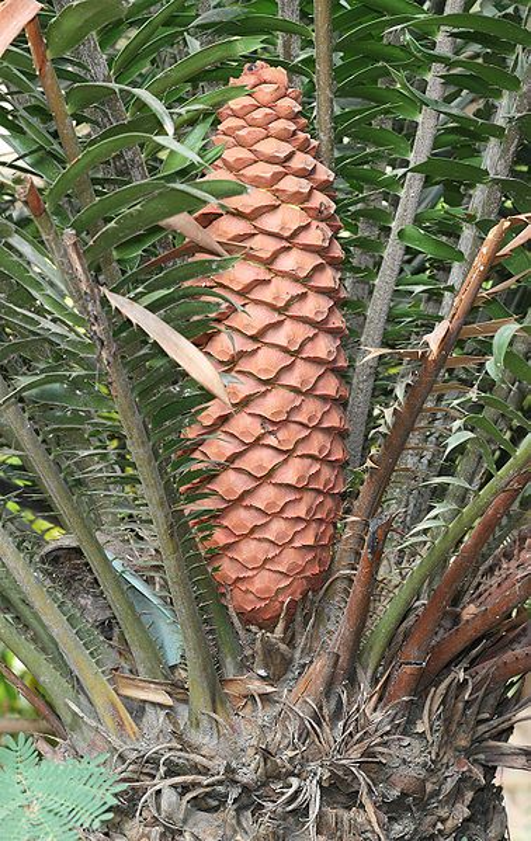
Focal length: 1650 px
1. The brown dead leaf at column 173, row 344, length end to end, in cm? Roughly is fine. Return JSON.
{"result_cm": 12}
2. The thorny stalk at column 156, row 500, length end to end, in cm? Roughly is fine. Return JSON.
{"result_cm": 42}
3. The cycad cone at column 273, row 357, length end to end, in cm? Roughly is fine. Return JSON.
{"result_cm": 49}
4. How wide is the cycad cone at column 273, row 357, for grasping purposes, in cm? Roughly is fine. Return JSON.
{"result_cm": 12}
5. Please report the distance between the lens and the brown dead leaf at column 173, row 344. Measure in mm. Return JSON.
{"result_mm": 1148}
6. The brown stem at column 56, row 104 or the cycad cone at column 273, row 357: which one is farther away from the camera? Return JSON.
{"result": "cycad cone"}
